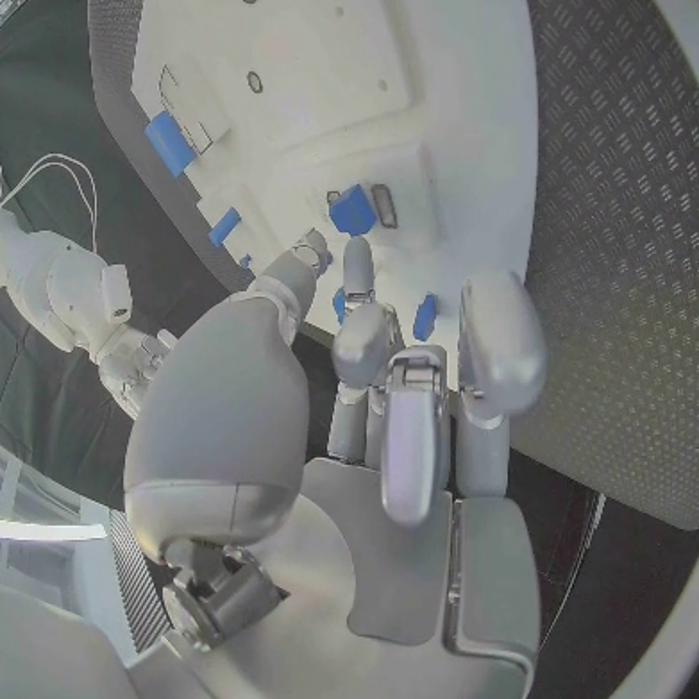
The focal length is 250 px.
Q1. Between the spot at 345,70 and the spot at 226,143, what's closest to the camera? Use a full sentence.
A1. Weighing the spot at 345,70 against the spot at 226,143 for camera distance, the nearer is the spot at 345,70.

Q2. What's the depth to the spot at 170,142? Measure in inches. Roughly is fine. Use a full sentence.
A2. From the look of it, the spot at 170,142 is 7 in from the camera.

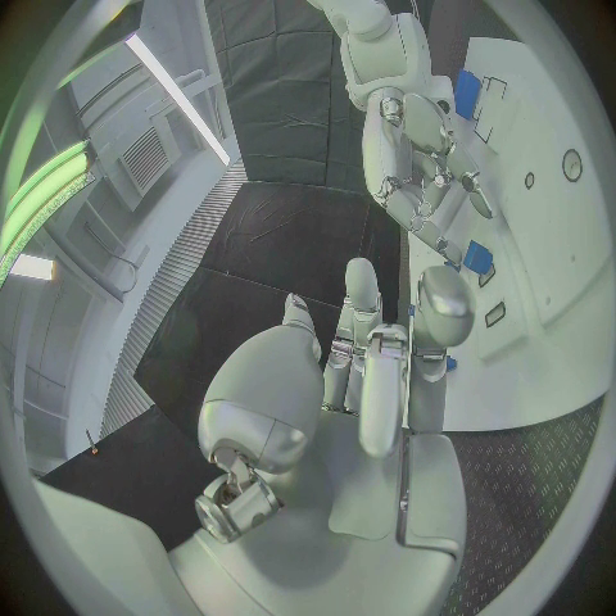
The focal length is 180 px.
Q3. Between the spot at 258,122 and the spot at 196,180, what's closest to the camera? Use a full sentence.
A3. Weighing the spot at 258,122 against the spot at 196,180 for camera distance, the nearer is the spot at 258,122.

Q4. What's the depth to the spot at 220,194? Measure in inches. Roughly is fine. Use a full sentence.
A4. From the look of it, the spot at 220,194 is 52 in from the camera.

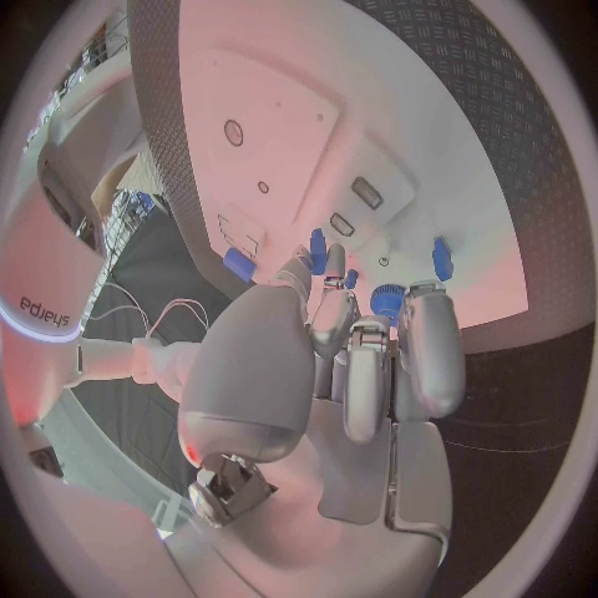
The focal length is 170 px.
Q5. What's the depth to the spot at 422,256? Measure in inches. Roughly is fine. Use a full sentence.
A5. From the look of it, the spot at 422,256 is 5 in from the camera.

